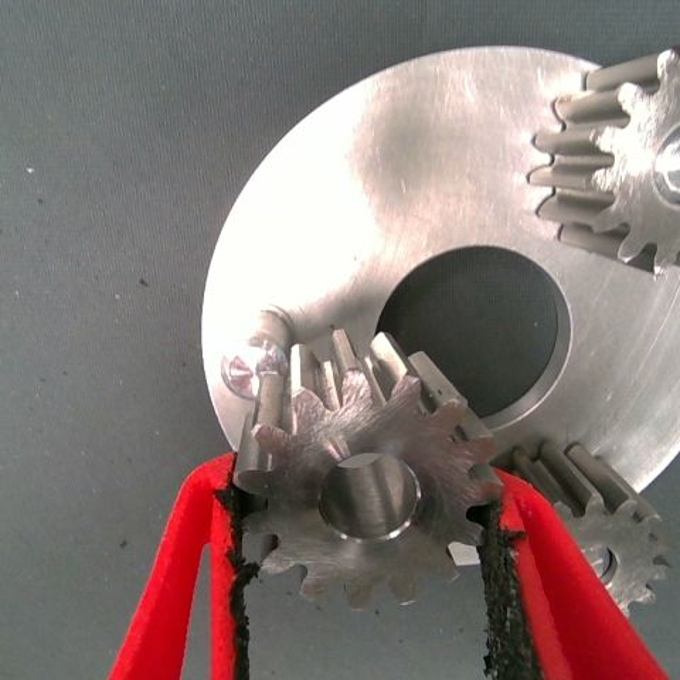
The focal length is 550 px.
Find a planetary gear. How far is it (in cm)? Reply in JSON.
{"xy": [325, 463], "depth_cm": 8.2}
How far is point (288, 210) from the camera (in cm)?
12.4
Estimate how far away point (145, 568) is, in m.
0.168
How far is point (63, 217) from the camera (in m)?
0.133
